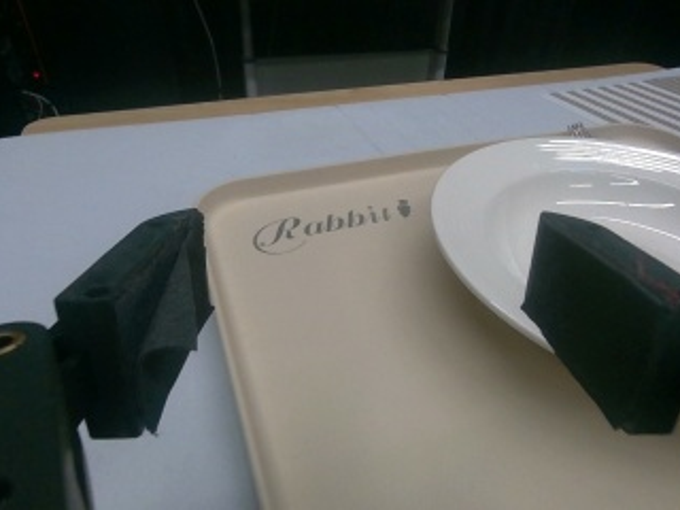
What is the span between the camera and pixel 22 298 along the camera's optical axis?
22.9cm

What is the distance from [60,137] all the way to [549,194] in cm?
37.3

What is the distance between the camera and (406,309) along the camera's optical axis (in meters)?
0.222

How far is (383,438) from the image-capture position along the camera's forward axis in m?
0.169

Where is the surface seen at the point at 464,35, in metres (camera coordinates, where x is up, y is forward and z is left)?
(0.801, 1.669, -0.454)

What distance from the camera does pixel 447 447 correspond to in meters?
0.167

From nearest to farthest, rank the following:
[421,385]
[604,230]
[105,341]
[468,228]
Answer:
[105,341], [604,230], [421,385], [468,228]

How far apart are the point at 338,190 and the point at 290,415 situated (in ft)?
0.552

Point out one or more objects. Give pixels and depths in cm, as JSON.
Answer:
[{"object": "plate", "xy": [638, 213], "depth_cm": 28.7}, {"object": "tray", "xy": [341, 351], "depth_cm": 20.1}]

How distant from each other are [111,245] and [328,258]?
4.91 inches

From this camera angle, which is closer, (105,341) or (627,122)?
(105,341)

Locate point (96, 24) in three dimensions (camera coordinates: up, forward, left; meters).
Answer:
(0.739, 1.475, 0.778)

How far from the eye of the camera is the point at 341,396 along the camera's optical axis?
0.601 ft

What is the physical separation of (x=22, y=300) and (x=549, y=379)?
249 millimetres

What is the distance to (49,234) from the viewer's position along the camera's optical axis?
27.1cm

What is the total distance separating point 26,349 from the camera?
0.213 feet

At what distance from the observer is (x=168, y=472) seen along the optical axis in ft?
0.531

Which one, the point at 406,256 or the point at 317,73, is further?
the point at 317,73
